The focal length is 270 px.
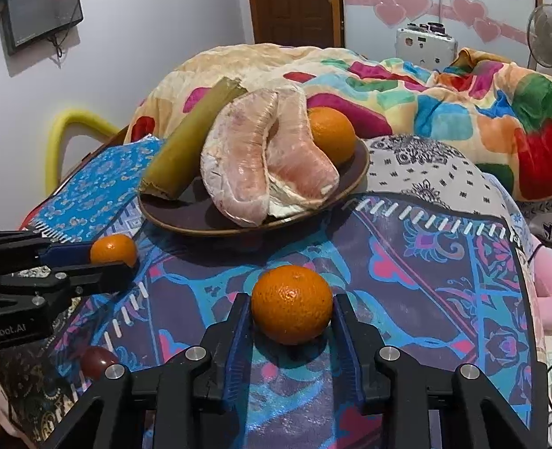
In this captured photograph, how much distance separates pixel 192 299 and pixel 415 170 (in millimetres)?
201

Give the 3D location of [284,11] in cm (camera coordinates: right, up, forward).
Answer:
(5.2, 201.8, 200.4)

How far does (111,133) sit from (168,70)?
2.102 feet

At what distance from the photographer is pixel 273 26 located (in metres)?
2.15

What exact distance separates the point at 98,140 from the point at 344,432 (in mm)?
1535

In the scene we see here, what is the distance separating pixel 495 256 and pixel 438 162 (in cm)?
10.6

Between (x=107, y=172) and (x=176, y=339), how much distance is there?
0.926ft

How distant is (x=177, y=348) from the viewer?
0.12m

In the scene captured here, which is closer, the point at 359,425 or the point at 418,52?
the point at 359,425

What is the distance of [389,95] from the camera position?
0.47 m

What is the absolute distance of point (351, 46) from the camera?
1.60 m

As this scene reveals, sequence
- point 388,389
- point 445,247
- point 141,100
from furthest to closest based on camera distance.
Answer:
point 141,100 → point 445,247 → point 388,389

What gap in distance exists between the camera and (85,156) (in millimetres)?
1109

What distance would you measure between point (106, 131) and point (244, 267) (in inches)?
56.53

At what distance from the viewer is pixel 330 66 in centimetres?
69.3

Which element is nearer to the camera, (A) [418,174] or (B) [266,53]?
(A) [418,174]

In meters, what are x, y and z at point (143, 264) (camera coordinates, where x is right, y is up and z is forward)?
(-0.090, -0.026, 0.169)

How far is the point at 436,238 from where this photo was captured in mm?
157

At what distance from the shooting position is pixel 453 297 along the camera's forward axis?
0.405 ft

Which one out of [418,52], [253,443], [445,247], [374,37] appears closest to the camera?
[253,443]

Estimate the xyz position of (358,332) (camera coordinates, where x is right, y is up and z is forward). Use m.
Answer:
(0.027, -0.036, 0.082)

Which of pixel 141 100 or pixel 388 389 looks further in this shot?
pixel 141 100

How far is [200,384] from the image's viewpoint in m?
0.06
